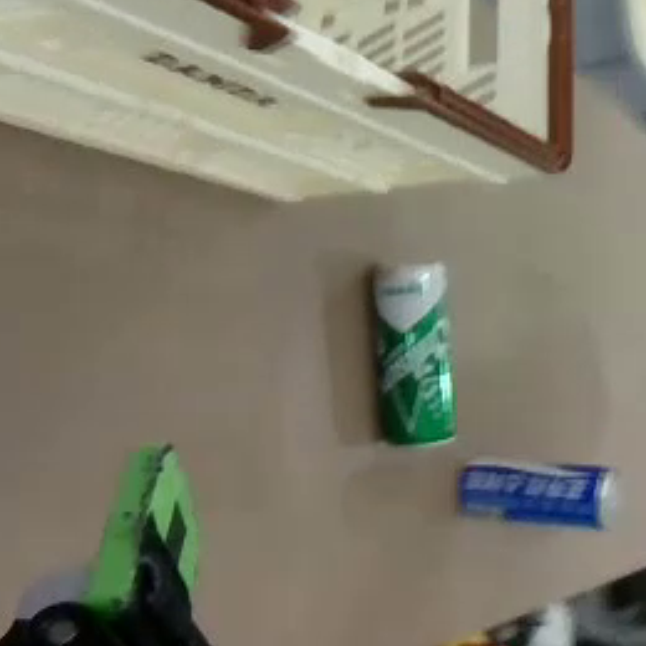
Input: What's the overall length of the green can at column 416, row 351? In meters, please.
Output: 0.130 m
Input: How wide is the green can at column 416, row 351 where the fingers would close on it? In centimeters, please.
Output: 5.6 cm
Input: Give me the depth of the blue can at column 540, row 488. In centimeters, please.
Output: 69.6 cm
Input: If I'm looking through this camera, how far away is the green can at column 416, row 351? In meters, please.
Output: 0.636 m
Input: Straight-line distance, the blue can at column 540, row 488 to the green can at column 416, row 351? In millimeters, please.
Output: 172 mm
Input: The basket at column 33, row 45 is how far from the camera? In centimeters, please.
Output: 32.3 cm
